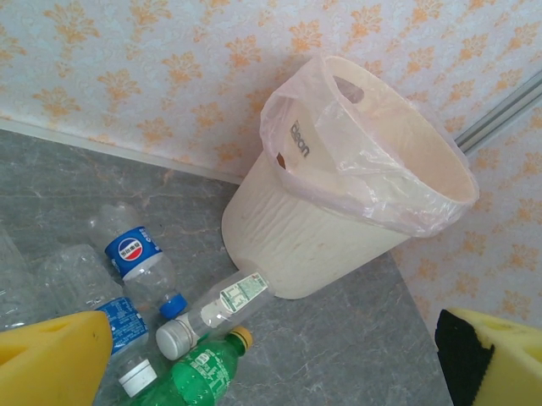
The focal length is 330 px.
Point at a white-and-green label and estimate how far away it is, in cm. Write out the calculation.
Position in the image: (238, 295)
Opposite edges: (238, 283), (249, 301)
Size in pixels = sqrt((249 - 238)**2 + (301 - 283)**2) = 21 px
Actual size ~ 2.8 cm
Depth = focal length * actual size / size in pixels = 330 * 2.8 / 21 = 44.0 cm
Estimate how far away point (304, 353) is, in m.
0.501
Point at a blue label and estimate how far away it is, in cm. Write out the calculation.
Position in the image: (132, 247)
Opposite edges: (122, 235), (140, 262)
Size in pixels = sqrt((140 - 122)**2 + (262 - 235)**2) = 32 px
Actual size ~ 3.9 cm
Depth = focal length * actual size / size in pixels = 330 * 3.9 / 32 = 40.2 cm
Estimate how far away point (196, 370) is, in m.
0.343
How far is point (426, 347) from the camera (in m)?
0.671
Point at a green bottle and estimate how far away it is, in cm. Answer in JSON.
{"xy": [200, 378], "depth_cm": 33.9}
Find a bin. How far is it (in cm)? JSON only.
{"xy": [354, 177], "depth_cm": 34.0}
